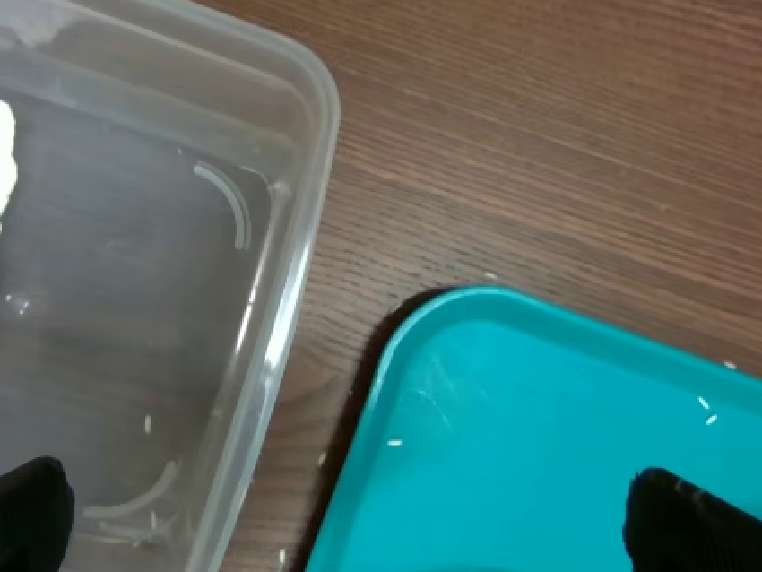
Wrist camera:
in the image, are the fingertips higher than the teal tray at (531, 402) no
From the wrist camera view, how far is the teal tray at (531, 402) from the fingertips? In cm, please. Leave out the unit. 19
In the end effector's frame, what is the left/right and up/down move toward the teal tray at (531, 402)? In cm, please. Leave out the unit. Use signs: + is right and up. (8, -9)
